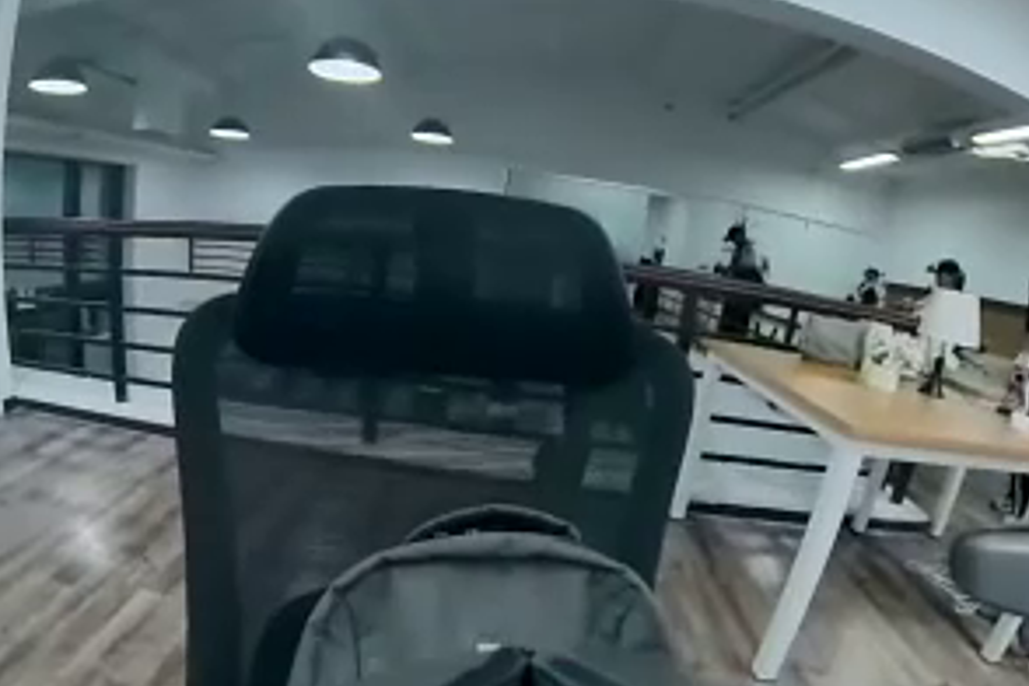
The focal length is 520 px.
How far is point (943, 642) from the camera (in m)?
1.415
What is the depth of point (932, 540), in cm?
211.2
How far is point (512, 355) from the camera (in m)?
0.483
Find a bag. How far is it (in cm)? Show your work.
Position in the image: (474, 586)
Opposite edges: (315, 606), (636, 575)
Size in pixels = √((636 - 315)² + (606 - 575)²) = 322 px
True size ≈ 25.3 cm
Depth = focal length × true size / size in pixels = 520 × 25.3 / 322 = 40.9 cm
